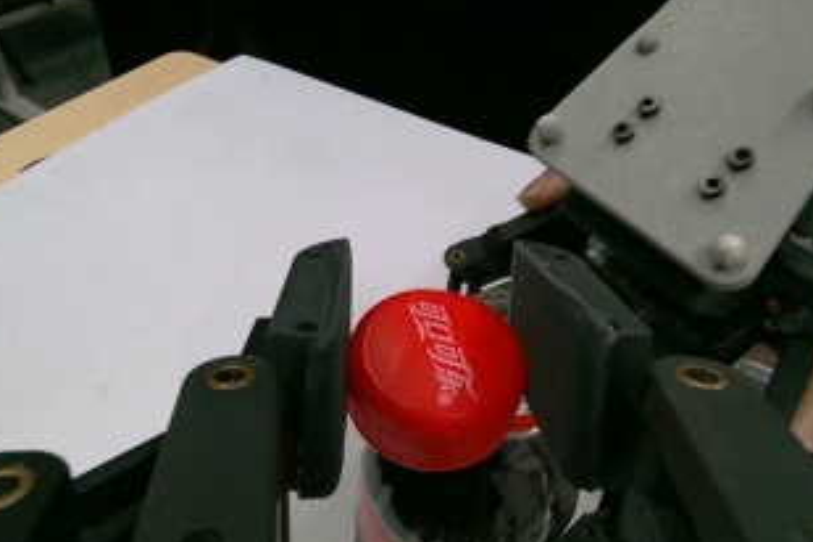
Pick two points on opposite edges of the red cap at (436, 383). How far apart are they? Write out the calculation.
Actual size ~ 3.2 cm
Opposite edges: (432, 470), (441, 291)
Apparent size = sqrt((441 - 432)**2 + (470 - 291)**2) = 179 px
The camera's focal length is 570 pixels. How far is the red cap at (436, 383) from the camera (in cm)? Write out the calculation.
Distance = focal length * actual size / apparent size = 570 * 3.2 / 179 = 10.2 cm
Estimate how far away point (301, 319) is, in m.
0.08
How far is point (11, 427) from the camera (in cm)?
32.0
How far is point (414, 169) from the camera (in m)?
0.51
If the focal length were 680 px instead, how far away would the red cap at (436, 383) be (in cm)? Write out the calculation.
Distance = focal length * actual size / apparent size = 680 * 3.2 / 179 = 12.2 cm
